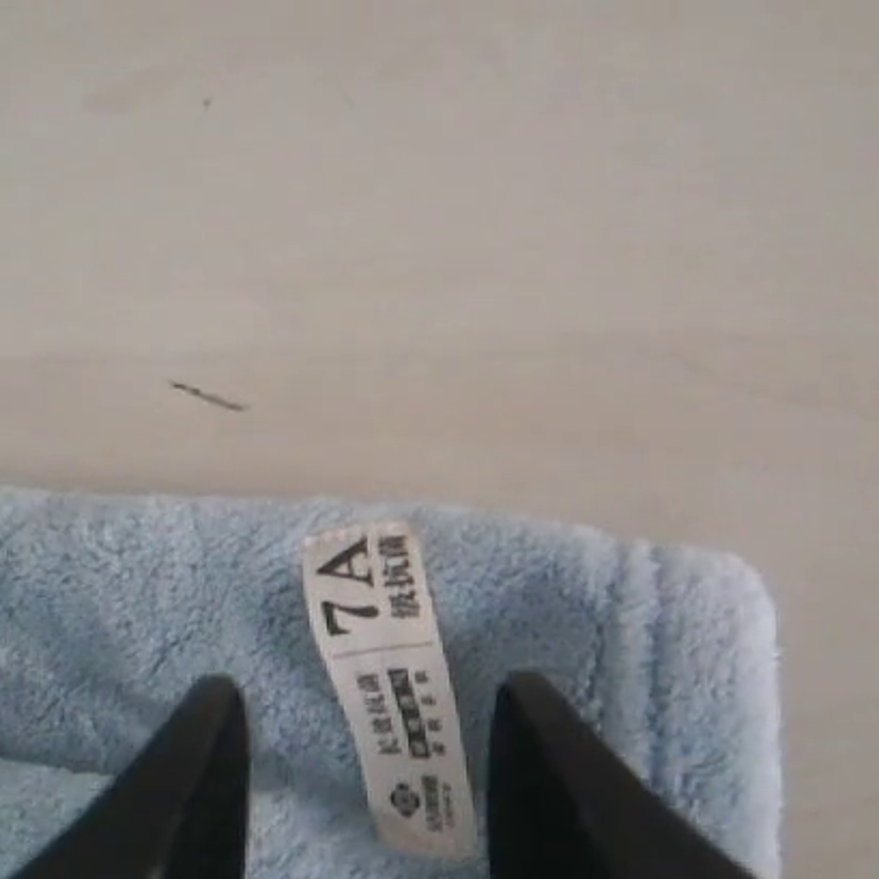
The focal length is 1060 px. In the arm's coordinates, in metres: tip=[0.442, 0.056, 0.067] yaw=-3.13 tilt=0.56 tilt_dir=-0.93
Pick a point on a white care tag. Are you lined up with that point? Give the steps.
White care tag: pixel (370, 613)
Going straight down, the gripper lands at: (478, 696)
Gap right in the picture ≈ -0.017 m
Gap up in the picture ≈ 0.013 m
Picture right, in the arm's axes = (cos(yaw), sin(yaw)) = (cos(-3.13), sin(-3.13)) = (-1.000, -0.012)
Picture up, in the arm's axes = (-sin(yaw), cos(yaw)) = (0.012, -1.000)
Move = gap right × picture right + gap up × picture up = -0.017 × (-1.000, -0.012) + 0.013 × (0.012, -1.000) = (0.017, -0.013) m
Target = tip + move = (0.442, 0.056) + (0.017, -0.013) = (0.459, 0.043) m
Distance to move = √(0.017² + (-0.013)²) = 0.021 m
Lined up (within 0.02 m)? 0.021 ≥ 0.02, so no
